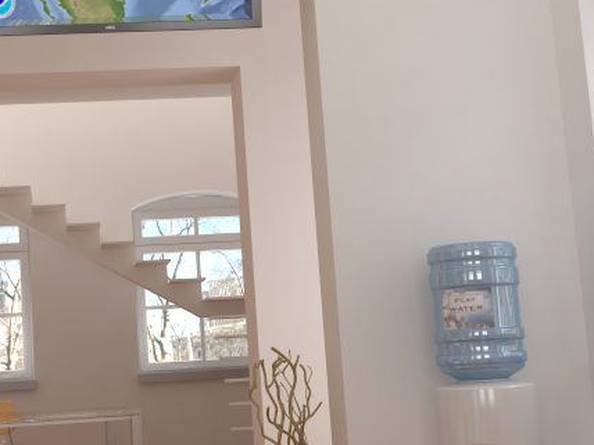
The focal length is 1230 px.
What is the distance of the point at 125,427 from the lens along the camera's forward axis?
11565 millimetres

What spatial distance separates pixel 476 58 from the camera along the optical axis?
5787 mm

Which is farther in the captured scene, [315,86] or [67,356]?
[67,356]

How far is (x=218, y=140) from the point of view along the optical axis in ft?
39.6

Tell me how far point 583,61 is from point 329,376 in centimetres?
182

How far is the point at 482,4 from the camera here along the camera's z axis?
5.83m

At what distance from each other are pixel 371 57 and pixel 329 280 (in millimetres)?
1044

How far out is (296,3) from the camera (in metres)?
8.18

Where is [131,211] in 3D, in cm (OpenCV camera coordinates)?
(-160, -11, 1181)

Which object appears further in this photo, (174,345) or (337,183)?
(174,345)

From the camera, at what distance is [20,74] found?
25.8ft

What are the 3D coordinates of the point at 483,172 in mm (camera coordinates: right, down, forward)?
(845, -231, 5722)

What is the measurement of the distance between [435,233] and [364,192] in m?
0.37

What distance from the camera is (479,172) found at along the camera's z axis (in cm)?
572

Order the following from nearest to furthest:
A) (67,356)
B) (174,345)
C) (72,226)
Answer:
(72,226), (67,356), (174,345)

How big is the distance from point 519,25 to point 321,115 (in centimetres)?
104

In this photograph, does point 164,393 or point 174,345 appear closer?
point 164,393

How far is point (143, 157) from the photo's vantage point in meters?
11.9

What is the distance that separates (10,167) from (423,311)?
22.9 feet

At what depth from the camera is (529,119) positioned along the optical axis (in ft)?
19.0

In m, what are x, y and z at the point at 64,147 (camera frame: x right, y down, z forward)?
(-2.25, -0.73, 11.77)

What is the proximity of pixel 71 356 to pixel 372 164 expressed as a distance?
6.59m

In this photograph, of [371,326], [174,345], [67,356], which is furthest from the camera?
[174,345]
